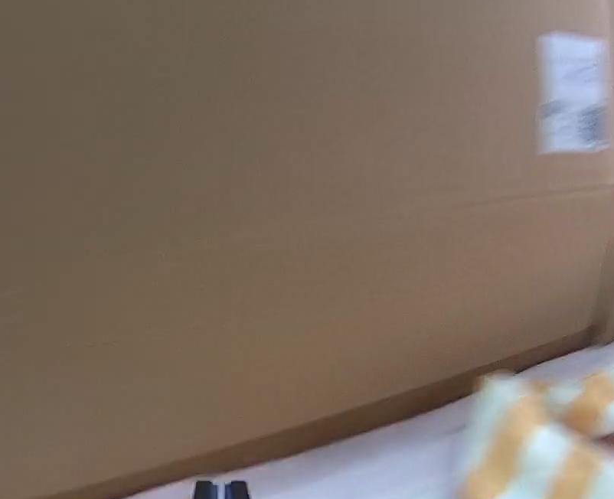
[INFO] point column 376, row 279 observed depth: 36.0 cm
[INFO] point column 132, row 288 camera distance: 29.0 cm
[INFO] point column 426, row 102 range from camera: 34.2 cm
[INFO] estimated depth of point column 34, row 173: 25.3 cm
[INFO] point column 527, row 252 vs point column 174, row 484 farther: Point column 527, row 252
